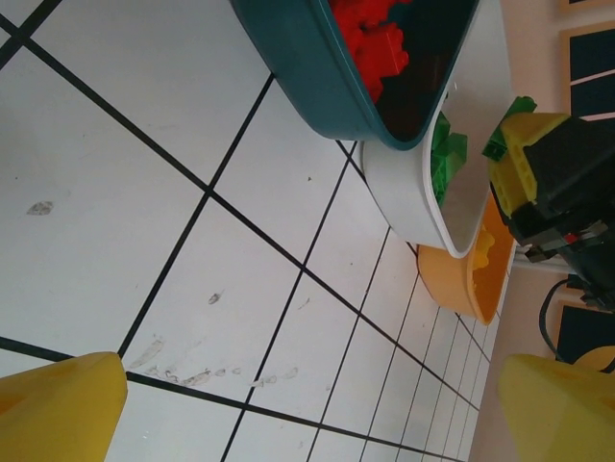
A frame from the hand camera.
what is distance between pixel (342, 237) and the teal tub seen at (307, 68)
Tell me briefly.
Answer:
My estimate is 14.3 centimeters.
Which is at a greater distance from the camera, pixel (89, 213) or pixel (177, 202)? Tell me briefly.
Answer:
Pixel (177, 202) is further away.
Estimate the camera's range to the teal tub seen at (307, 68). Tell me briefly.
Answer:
Close to 21.0 centimeters.
